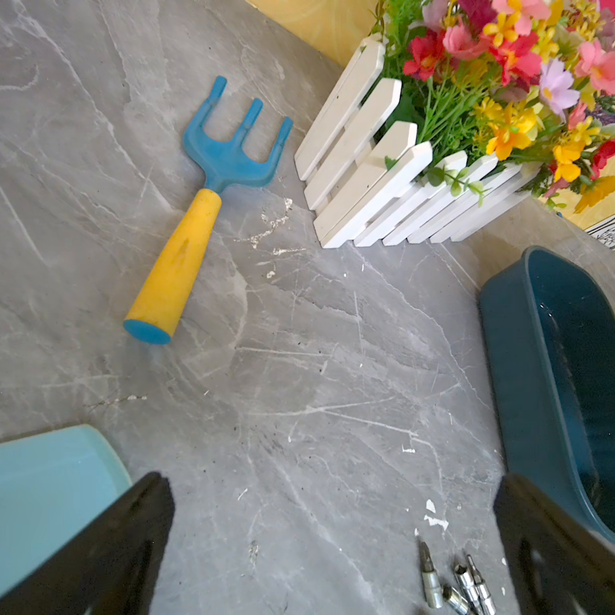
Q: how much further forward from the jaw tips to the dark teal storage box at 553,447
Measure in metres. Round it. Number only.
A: 0.13
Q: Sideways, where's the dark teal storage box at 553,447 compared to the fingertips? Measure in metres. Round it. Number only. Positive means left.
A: -0.18
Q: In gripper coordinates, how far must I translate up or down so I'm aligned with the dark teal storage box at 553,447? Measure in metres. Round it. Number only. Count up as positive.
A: -0.13
